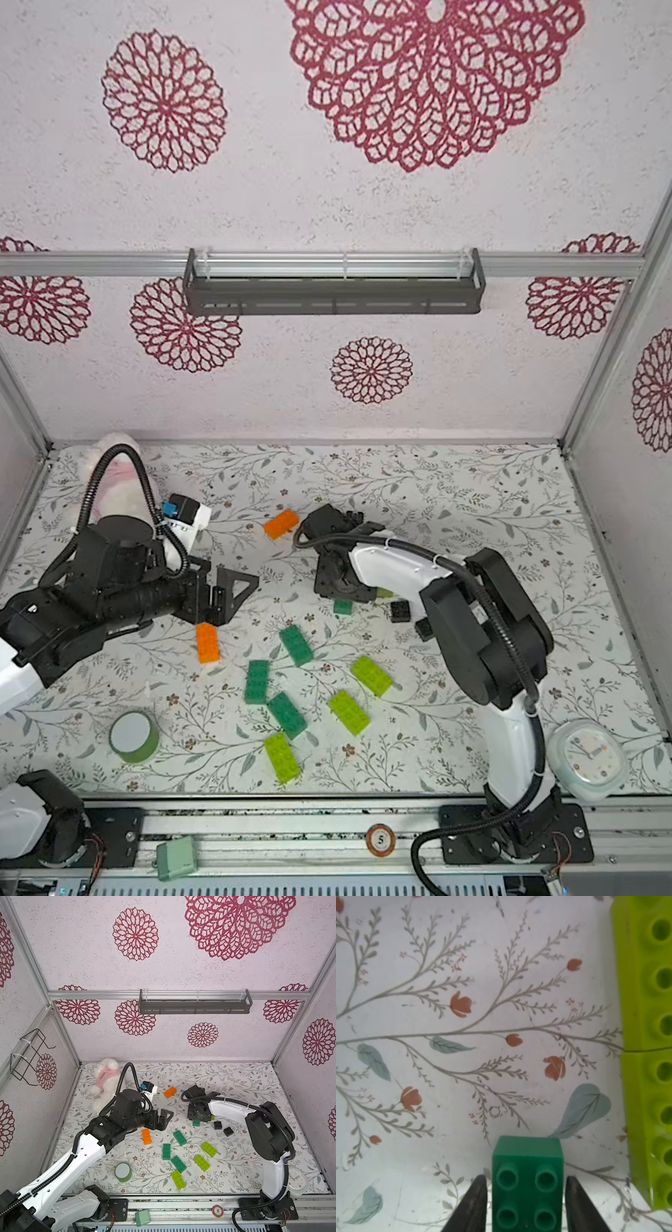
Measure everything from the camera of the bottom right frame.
Are the gripper fingertips closer than 1.2 inches to the dark green lego brick at (527, 1197)? Reply YES or NO.
Answer: YES.
